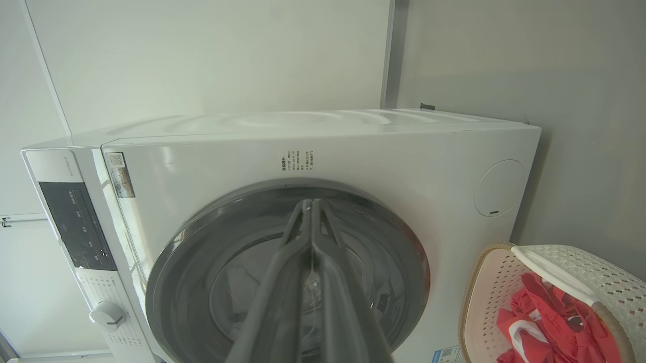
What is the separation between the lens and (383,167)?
1.320 feet

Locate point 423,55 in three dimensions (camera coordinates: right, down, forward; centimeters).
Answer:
(33.9, -49.3, 83.6)

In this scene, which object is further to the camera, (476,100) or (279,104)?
(279,104)

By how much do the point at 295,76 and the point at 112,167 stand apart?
69.3 cm

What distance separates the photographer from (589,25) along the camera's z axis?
35.5 cm

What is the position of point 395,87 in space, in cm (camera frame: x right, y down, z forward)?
(29.5, -46.1, 101.2)

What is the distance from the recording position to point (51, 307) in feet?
3.412

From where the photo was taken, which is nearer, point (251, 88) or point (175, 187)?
point (175, 187)

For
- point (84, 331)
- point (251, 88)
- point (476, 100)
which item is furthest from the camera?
point (84, 331)

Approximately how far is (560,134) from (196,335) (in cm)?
72.9

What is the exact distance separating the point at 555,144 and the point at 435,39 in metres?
0.525

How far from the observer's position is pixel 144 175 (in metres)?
0.357

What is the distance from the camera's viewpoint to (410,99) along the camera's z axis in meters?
0.950

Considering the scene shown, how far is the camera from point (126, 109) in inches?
32.68

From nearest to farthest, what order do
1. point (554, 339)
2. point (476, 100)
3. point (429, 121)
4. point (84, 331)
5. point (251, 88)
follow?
point (554, 339) → point (429, 121) → point (476, 100) → point (251, 88) → point (84, 331)

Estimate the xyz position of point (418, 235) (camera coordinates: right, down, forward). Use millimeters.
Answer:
(175, 63, 459)

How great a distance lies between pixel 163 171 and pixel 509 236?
0.627 m

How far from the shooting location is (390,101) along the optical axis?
1020 mm

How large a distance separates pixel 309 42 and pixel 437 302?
0.871m

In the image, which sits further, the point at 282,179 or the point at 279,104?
the point at 279,104

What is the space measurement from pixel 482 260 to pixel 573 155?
0.230m

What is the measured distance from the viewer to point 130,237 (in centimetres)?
39.0

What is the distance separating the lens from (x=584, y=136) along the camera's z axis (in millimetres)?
379
